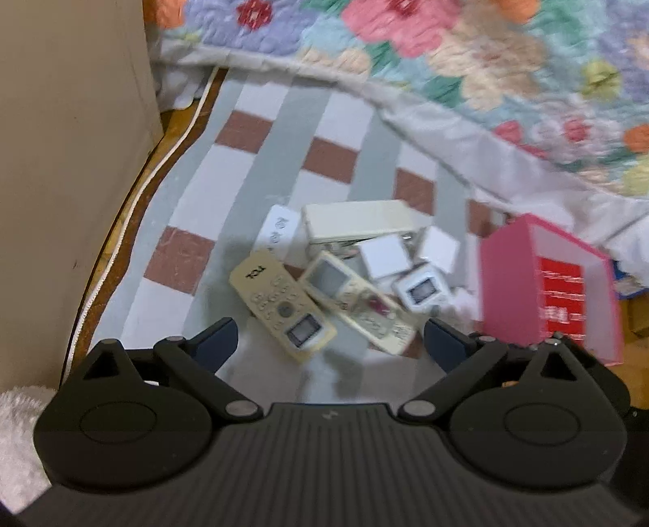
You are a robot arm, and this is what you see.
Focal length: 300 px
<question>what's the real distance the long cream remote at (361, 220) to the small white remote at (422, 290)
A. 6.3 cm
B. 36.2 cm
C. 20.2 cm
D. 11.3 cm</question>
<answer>D. 11.3 cm</answer>
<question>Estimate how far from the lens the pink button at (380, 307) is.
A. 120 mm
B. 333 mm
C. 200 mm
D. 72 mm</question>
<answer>B. 333 mm</answer>
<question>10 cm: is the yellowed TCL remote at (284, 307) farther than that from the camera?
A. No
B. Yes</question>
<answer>B. Yes</answer>
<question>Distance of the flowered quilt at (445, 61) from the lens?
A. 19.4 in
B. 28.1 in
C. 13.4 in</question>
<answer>C. 13.4 in</answer>
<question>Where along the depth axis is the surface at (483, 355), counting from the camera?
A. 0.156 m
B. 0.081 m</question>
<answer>B. 0.081 m</answer>
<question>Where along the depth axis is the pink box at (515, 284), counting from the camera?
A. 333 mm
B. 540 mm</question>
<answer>A. 333 mm</answer>
